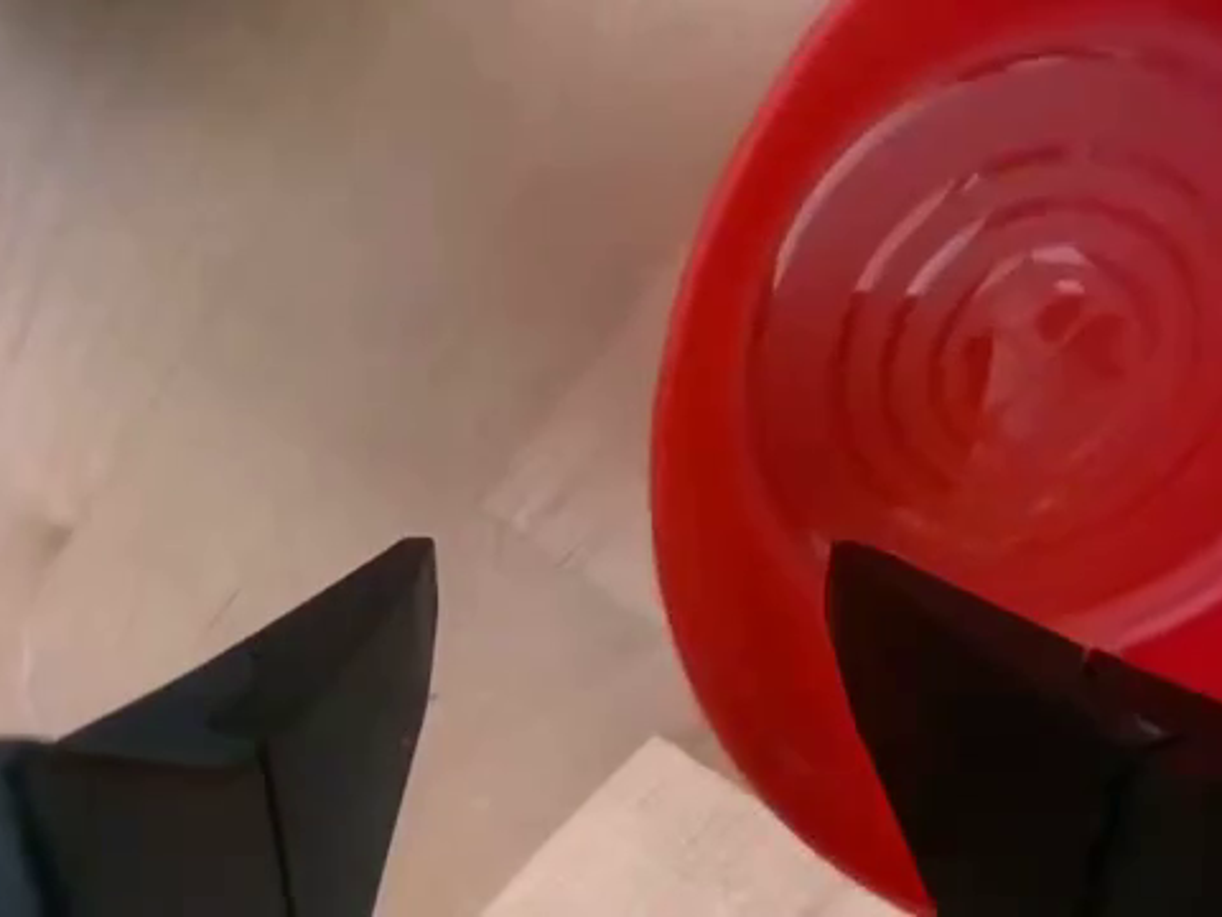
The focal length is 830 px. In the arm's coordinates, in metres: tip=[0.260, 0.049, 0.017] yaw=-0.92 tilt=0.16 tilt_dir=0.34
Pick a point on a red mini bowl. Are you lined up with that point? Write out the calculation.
Red mini bowl: pixel (1017, 357)
Spot straight below the gripper: (605, 554)
Gap right in the image: about 0.055 m
Gap up in the image: about 0.031 m
Image right, in the arm's axes = (cos(yaw), sin(yaw)) = (cos(-0.92), sin(-0.92)) = (0.606, -0.796)
Image up, in the arm's axes = (-sin(yaw), cos(yaw)) = (0.796, 0.606)
Move = gap right * image right + gap up * image up = 0.055 * (0.606, -0.796) + 0.031 * (0.796, 0.606) = (0.058, -0.025) m
New position = tip + move = (0.260, 0.049) + (0.058, -0.025) = (0.318, 0.024) m
Distance to move = sqrt(0.058^2 + (-0.025)^2) = 0.063 m
Lined up (within 0.02 m)? 0.063 >= 0.02, so no
